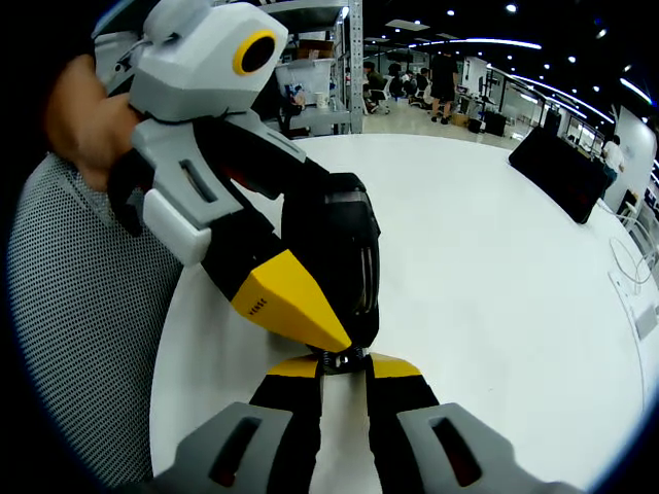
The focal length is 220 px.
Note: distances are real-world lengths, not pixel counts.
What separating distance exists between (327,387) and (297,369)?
0.041m

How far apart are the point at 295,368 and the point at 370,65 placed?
5.343 m

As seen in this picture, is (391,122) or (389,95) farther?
(389,95)

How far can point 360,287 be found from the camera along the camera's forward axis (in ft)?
0.300

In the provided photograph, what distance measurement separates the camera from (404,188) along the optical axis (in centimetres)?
25.6

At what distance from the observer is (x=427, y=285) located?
15.9 cm

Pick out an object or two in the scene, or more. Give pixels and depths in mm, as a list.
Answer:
- tape measure (340,247): 88 mm

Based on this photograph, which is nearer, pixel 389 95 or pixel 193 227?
pixel 193 227

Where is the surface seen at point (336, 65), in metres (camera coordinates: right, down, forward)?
(-0.009, -1.206, 1.025)

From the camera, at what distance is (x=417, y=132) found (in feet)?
9.057

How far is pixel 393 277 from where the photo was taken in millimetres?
166

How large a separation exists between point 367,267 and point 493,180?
13.46 inches

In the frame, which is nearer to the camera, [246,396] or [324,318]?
[324,318]

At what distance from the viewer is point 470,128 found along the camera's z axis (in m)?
3.173

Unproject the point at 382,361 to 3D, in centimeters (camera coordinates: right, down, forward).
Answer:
(2.1, 5.2, 9.4)

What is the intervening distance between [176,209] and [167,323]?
13.8 cm

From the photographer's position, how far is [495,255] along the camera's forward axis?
0.574 ft

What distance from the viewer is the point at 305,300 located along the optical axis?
0.079 metres
